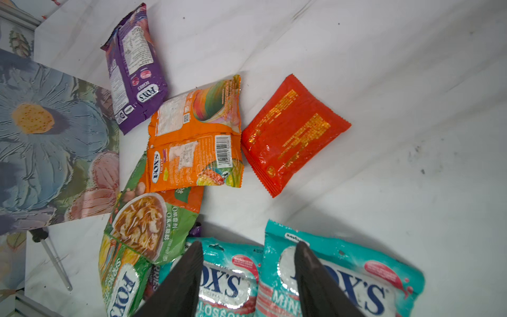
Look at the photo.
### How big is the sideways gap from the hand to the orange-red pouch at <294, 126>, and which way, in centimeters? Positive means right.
5.3

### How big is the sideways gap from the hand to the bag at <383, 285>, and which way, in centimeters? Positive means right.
11.6

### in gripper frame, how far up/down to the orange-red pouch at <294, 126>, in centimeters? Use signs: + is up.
2.4

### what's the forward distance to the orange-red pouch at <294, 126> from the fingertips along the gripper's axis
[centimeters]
11.6

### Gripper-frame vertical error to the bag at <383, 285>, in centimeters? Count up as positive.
-7.5

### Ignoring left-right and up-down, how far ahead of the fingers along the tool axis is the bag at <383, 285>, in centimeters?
2.2

